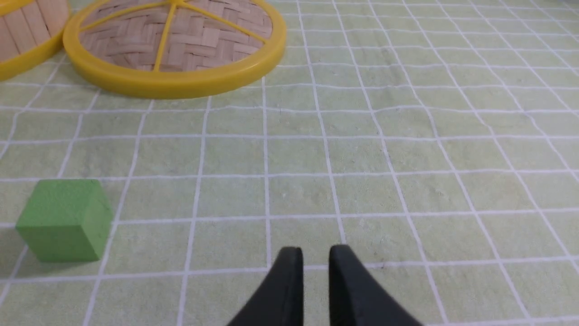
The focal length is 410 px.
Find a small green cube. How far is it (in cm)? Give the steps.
Pixel: (63, 225)
Edge pixels: (64, 179), (64, 261)
Span in the image = 261 - 179 = 82 px
Real span ≈ 4.7 cm
Distance from the camera = focal length · real span / span in the image = 410 · 4.7 / 82 = 23.5 cm
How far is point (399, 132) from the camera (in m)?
0.34
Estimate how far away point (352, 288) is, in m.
0.09
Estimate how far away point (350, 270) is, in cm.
9.8
